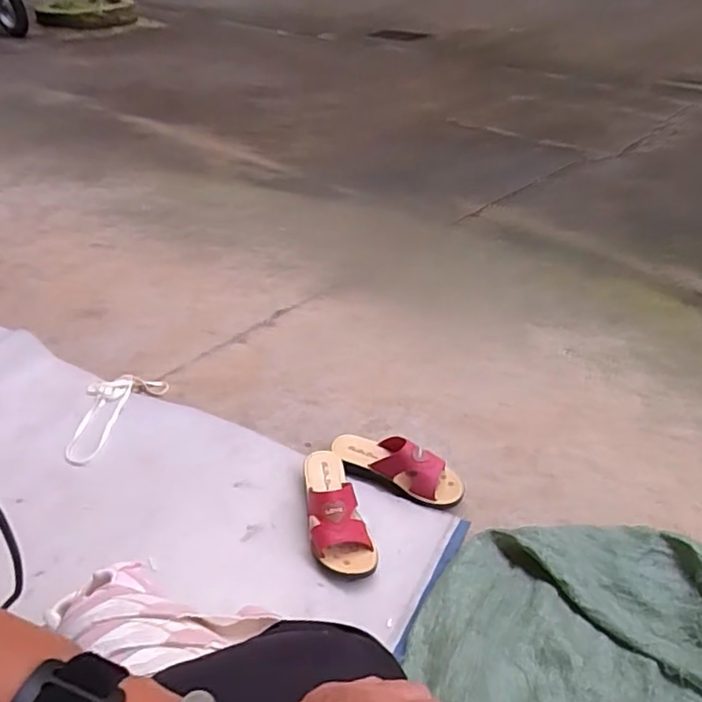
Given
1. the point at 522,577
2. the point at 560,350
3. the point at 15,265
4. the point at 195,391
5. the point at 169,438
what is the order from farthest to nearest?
1. the point at 15,265
2. the point at 560,350
3. the point at 195,391
4. the point at 169,438
5. the point at 522,577

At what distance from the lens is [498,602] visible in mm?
813

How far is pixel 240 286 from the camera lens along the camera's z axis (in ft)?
5.07

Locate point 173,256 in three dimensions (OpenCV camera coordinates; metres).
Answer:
(-0.495, -0.262, 1.647)

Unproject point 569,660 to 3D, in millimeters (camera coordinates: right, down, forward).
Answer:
(276, 391, 749)

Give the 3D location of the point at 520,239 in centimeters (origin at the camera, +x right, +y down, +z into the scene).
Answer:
(51.6, -33.9, 179.7)

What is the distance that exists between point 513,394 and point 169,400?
683 millimetres

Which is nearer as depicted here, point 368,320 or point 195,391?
point 195,391

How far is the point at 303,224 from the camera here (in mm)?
1835

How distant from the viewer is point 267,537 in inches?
35.80

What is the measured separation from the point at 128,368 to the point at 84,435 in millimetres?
204

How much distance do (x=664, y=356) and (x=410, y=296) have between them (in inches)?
23.44

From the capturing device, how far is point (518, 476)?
39.96 inches

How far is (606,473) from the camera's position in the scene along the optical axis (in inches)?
40.34

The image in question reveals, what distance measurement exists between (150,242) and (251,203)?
354 mm

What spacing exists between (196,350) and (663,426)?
960 mm

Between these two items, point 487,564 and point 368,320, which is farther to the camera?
point 368,320

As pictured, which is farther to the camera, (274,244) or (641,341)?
(274,244)

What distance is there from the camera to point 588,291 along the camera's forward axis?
1.55 meters

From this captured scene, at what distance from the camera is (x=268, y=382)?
47.91 inches

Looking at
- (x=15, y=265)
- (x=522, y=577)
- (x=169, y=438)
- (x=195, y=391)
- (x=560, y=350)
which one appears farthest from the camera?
(x=15, y=265)

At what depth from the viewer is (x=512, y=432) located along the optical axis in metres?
1.10

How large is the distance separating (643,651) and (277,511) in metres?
0.54
